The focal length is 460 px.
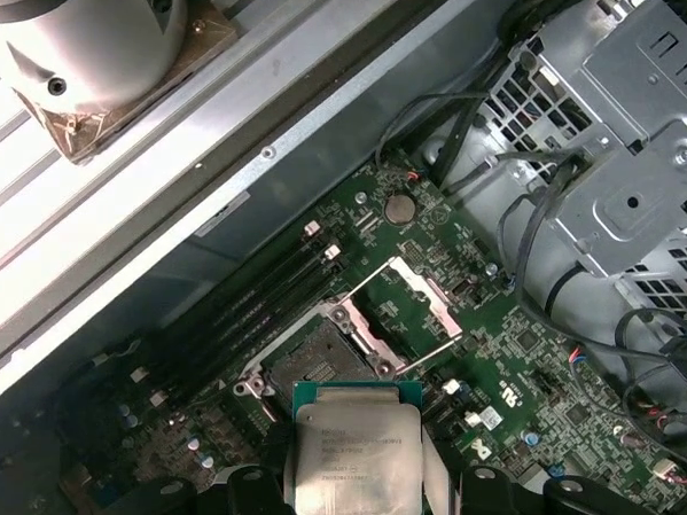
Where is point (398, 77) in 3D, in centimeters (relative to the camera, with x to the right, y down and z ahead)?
(2.6, -8.4, 21.3)

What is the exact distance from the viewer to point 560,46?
24.1 cm

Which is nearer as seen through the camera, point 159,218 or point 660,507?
point 159,218

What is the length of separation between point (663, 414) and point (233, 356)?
28.4 centimetres

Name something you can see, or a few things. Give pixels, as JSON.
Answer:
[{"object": "thin wire lever", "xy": [432, 352]}]

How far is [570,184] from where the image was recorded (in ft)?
0.82

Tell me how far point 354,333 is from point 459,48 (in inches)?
7.08

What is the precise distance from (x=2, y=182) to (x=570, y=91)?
1.304 feet

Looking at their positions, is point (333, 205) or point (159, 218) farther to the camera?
point (333, 205)

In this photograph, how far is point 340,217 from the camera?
1.030 feet

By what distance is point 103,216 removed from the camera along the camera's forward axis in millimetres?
338

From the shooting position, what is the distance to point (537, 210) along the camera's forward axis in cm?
24.7

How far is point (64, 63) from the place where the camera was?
0.948ft

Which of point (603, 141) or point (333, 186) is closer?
point (603, 141)

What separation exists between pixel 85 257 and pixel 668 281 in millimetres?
321

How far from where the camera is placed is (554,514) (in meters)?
0.11

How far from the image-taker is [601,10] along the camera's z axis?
9.54 inches

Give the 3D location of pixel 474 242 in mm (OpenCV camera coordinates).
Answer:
(88, -10, 309)
